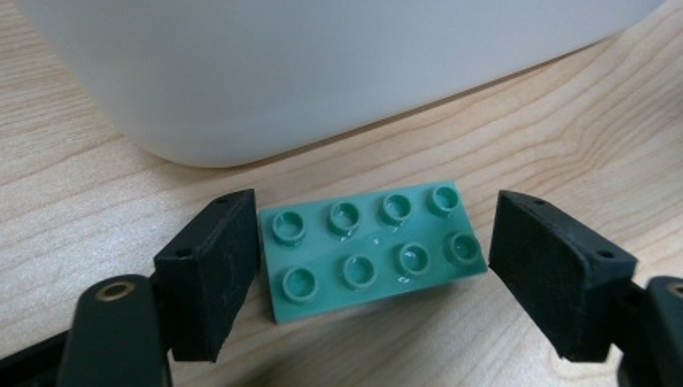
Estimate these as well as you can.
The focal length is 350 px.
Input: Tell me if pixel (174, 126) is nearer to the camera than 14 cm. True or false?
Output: true
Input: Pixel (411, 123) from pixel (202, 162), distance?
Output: 7.8 cm
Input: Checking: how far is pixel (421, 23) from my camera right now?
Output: 8.3 cm
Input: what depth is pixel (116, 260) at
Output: 9.8 cm
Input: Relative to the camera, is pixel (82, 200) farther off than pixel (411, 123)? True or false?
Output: false
